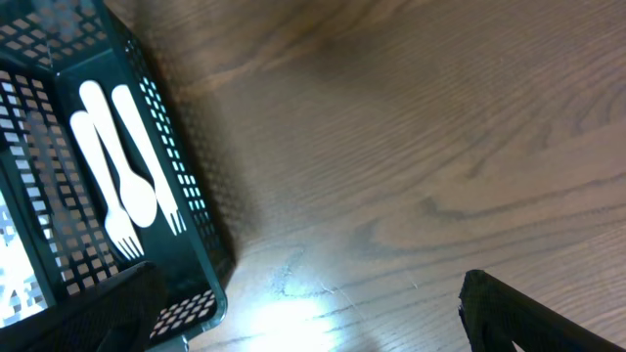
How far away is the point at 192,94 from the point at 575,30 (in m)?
0.38

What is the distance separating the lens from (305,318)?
316mm

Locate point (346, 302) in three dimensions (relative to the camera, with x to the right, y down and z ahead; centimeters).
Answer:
(3.6, 12.7, 31.4)

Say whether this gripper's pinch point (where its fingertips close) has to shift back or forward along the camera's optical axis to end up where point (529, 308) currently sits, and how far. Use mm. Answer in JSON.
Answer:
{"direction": "back", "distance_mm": 25}

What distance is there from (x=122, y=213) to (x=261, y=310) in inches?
6.65

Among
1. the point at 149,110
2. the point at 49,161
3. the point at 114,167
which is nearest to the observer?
the point at 149,110

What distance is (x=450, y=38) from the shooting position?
0.31 metres

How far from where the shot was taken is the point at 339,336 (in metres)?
0.31

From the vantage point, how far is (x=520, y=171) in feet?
1.01

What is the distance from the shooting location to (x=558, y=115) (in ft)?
1.01

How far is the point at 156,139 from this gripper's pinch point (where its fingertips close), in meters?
0.20

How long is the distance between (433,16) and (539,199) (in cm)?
20.9

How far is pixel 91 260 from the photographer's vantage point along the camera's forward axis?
282mm

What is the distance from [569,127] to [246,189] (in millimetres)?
323

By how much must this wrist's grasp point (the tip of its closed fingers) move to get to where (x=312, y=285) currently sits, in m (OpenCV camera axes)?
(0.003, 0.075, 0.221)

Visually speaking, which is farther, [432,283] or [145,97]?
[432,283]

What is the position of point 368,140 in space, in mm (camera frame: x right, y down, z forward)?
(58, -34, 315)

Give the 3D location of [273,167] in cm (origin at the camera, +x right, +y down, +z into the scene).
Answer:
(-3.7, -0.7, 31.9)

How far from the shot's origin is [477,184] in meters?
0.31

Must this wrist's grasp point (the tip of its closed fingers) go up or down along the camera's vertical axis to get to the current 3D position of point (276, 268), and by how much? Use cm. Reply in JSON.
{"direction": "down", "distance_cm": 5.9}

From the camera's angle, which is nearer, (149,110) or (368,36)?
(149,110)

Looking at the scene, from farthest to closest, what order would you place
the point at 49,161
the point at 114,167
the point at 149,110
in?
the point at 114,167 → the point at 49,161 → the point at 149,110

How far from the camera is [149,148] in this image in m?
0.31

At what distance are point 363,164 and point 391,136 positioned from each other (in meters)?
0.04

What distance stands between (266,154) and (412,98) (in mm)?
155

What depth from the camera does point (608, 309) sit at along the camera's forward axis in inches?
11.91
